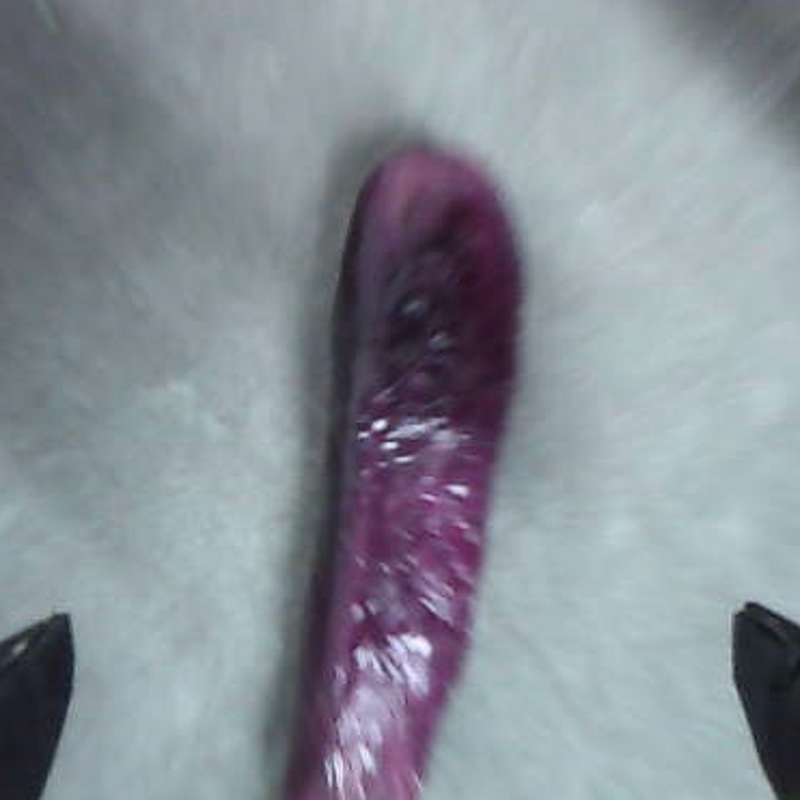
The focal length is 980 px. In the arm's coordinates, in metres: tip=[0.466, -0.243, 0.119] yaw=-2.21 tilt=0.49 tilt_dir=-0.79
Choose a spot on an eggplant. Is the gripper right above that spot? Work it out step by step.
Eggplant: at (425, 322)
Going straight down, the gripper lands at: (381, 615)
Offset right in the image ~ 0.010 m
Offset up in the image ~ 0.061 m
Image right, in the arm's axes = (cos(yaw), sin(yaw)) = (cos(-2.21), sin(-2.21)) = (-0.597, -0.803)
Image up, in the arm's axes = (-sin(yaw), cos(yaw)) = (0.803, -0.597)
Move = offset right * image right + offset up * image up = 0.010 * (-0.597, -0.803) + 0.061 * (0.803, -0.597) = (0.043, -0.044) m
Target = tip + move = (0.466, -0.243) + (0.043, -0.044) = (0.509, -0.287) m
Distance to move = sqrt(0.043**2 + (-0.044)**2) = 0.062 m
Lined up (within 0.02 m)? 0.062 >= 0.02, so no
